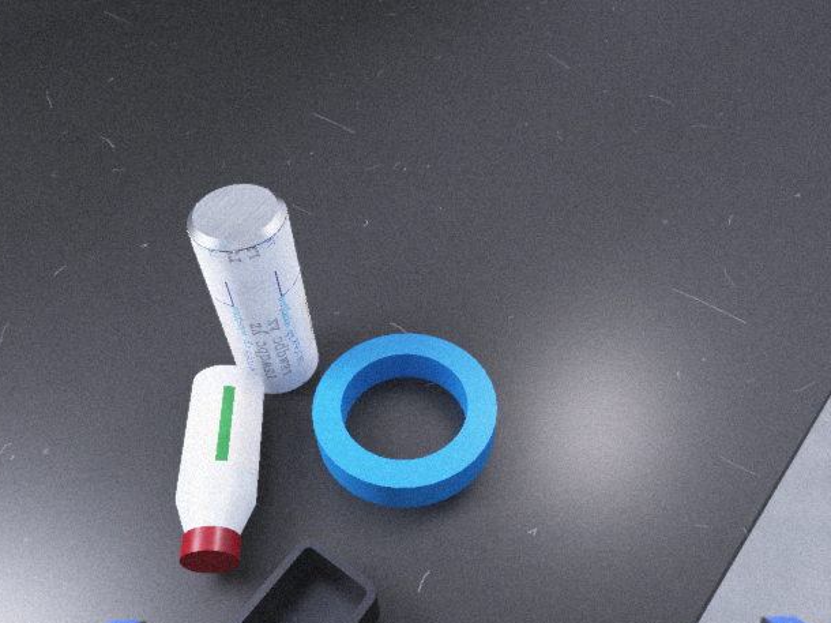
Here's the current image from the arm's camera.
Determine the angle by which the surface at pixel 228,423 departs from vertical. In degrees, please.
about 68 degrees
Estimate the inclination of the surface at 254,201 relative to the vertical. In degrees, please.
about 90 degrees
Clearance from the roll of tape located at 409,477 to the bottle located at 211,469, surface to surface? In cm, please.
about 3.1 cm
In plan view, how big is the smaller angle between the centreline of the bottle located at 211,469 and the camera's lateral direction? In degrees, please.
about 85 degrees
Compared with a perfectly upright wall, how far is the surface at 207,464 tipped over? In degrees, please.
about 88 degrees
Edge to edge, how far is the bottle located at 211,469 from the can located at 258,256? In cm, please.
about 0.4 cm
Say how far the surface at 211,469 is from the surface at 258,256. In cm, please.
about 11.5 cm
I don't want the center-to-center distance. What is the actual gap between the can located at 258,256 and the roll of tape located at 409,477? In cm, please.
about 1.7 cm
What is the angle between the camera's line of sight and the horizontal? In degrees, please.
about 48 degrees
